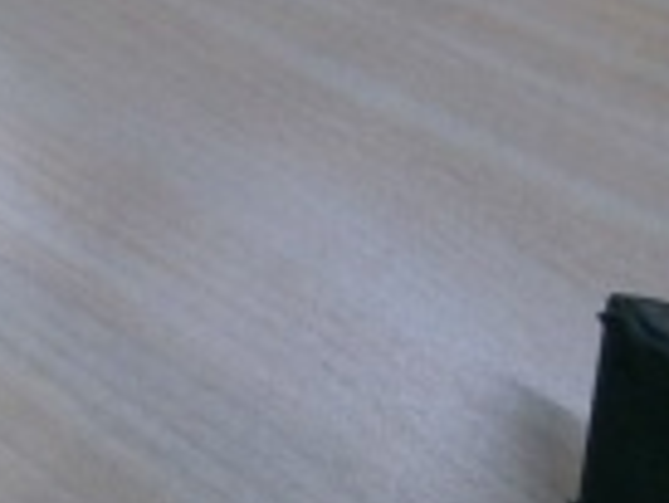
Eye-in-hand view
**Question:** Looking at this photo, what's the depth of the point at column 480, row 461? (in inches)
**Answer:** 4.7in or so.

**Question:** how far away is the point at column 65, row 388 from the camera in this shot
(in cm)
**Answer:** Maybe 12.1cm.

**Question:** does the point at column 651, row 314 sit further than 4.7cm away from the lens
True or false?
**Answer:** true

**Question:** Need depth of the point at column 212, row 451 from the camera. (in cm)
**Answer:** About 11.9cm.

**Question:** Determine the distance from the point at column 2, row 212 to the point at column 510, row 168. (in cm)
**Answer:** Roughly 6.2cm in a straight line.

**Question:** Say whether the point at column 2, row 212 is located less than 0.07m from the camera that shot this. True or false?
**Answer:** false

